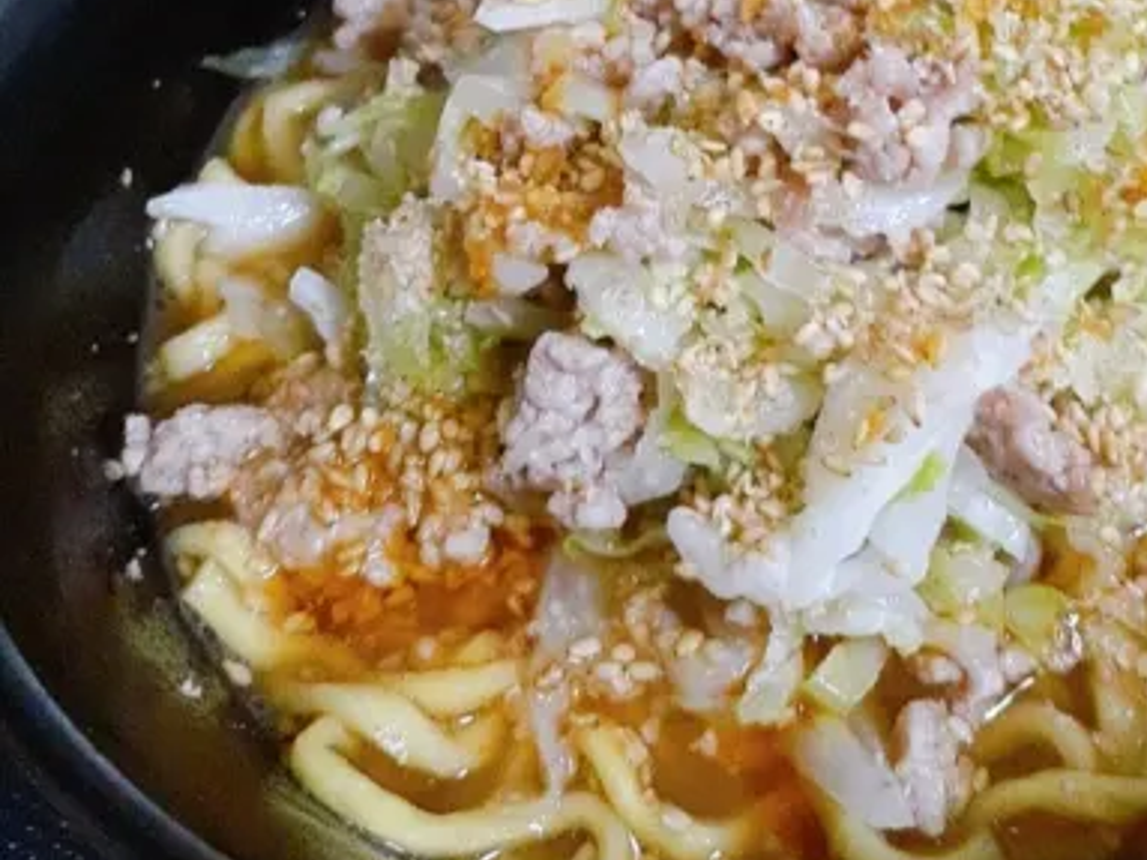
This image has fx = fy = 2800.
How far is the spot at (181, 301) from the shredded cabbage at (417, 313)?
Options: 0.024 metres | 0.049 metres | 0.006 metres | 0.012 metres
0.049 metres

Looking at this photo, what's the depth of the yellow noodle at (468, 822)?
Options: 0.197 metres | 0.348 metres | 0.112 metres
0.348 metres

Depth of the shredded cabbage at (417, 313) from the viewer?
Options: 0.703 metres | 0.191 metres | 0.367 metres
0.367 metres

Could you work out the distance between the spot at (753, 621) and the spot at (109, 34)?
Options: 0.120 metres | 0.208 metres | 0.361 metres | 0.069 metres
0.120 metres

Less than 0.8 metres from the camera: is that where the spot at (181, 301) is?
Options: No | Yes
Yes

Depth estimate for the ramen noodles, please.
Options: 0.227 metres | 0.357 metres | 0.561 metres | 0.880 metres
0.357 metres

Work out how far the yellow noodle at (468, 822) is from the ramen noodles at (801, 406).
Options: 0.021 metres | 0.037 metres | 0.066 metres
0.066 metres

